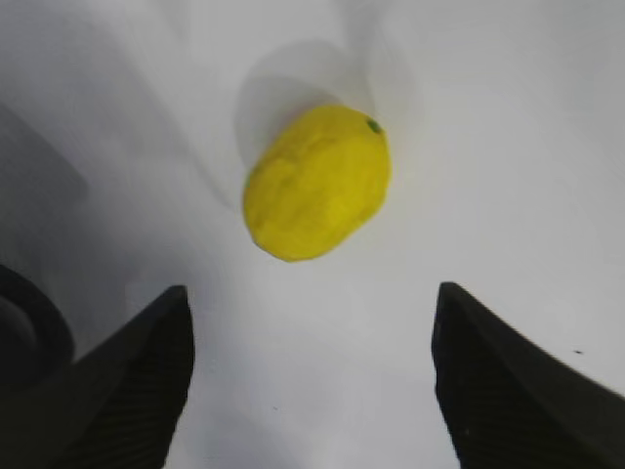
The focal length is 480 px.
Lining the jaws up with the lemon @ 318,183 requires a translation of 0.004 meters right and 0.015 meters up.
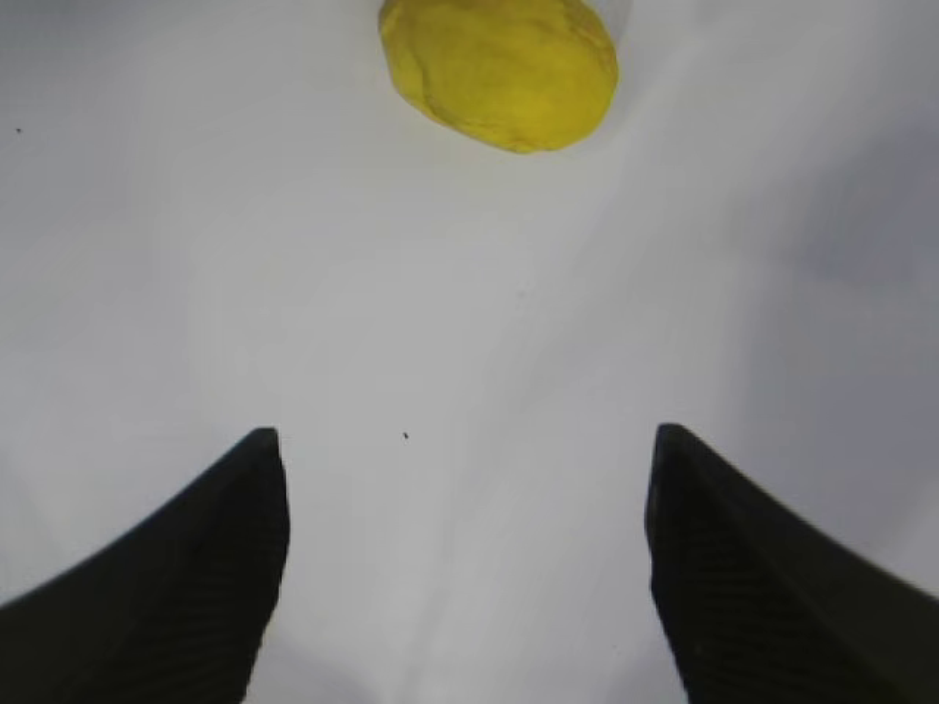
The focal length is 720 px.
Lining the jaws up with the lemon @ 498,72 requires a translation of 0.010 meters right and 0.055 meters up.
